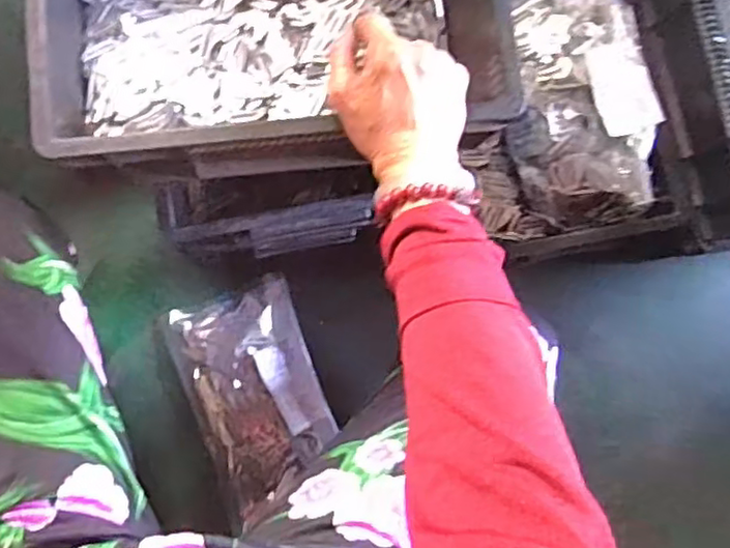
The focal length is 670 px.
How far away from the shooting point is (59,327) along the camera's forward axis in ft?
1.774

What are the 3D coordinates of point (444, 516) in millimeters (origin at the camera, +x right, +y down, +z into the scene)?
(36, 112, 324)

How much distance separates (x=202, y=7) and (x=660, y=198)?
51.5 centimetres

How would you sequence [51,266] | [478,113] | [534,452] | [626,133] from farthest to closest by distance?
[626,133]
[51,266]
[478,113]
[534,452]

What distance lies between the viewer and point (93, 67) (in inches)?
20.18

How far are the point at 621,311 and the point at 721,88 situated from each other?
11.43 inches

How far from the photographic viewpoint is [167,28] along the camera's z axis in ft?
1.745

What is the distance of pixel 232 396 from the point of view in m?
0.741

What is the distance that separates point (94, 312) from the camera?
74.5 cm

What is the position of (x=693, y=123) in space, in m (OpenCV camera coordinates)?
(0.330, -0.154, 0.693)

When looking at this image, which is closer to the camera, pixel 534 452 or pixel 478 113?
pixel 534 452

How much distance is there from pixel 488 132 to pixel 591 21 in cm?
29.5

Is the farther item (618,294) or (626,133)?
(618,294)

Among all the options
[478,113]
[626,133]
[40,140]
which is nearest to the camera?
[40,140]

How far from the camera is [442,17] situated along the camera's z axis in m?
0.580

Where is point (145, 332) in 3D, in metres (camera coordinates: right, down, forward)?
(-0.255, 0.065, 0.760)

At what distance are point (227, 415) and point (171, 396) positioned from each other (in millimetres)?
73

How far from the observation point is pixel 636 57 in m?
0.675

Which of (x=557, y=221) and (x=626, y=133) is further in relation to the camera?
(x=557, y=221)

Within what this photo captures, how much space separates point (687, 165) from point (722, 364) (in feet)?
0.994

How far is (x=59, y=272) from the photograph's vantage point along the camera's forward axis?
1.853 ft

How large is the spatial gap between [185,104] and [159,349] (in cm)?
33.7

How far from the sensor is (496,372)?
337 mm
